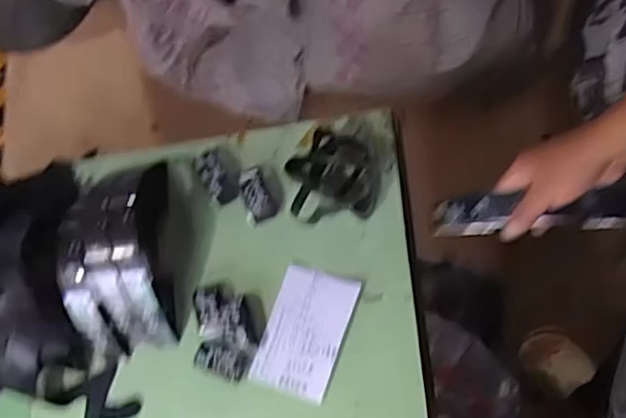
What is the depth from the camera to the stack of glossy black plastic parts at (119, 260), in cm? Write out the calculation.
Edge pixels: (111, 172), (120, 358)
Physical size across the line of sight ≈ 24.2 cm
Size in the image = √((120 − 111)² + (358 − 172)²) = 186 px
Focal length ≈ 600 px
Depth = focal length × physical size ÷ size in the image = 600 × 24.2 ÷ 186 = 78.1 cm
